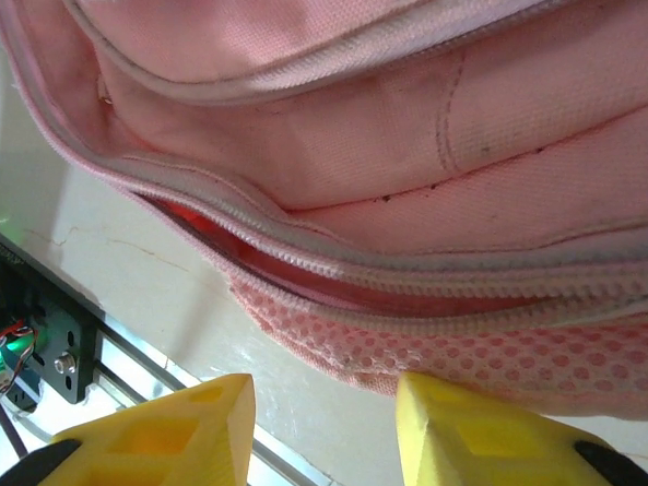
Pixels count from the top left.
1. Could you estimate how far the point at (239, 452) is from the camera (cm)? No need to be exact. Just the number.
8
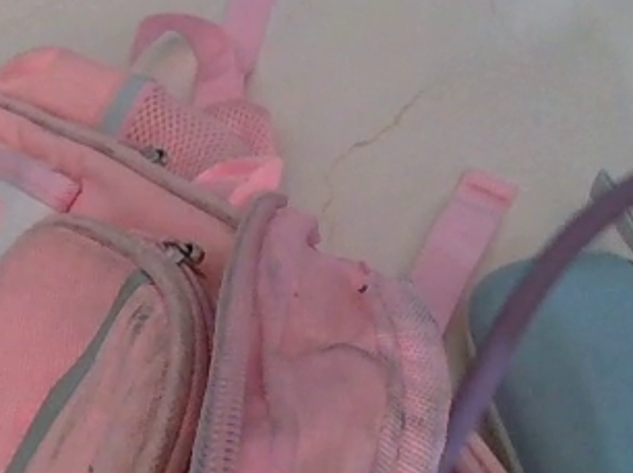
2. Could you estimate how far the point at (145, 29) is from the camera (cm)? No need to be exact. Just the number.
46
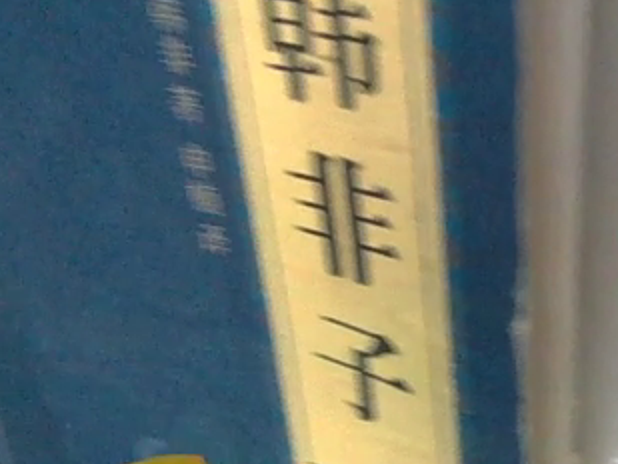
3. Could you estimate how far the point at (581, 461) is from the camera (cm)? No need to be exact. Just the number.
11
